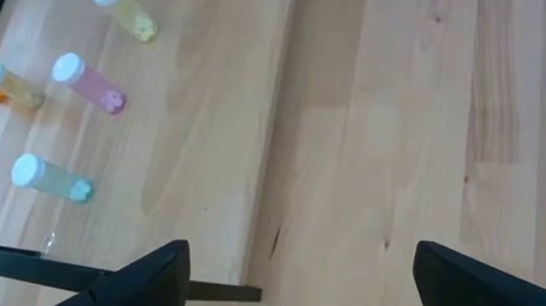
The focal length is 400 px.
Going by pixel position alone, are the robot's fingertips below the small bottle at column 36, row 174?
Yes

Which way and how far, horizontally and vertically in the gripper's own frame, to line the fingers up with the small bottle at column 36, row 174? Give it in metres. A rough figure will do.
Left by 0.18 metres, down by 0.03 metres

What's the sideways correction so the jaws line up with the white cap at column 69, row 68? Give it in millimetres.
Left by 167 millimetres

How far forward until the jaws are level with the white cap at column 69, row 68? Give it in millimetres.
235 millimetres

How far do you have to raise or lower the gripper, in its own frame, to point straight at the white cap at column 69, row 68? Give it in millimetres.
Up by 44 millimetres

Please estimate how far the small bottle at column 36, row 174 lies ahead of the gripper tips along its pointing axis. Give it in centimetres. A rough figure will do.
19 centimetres

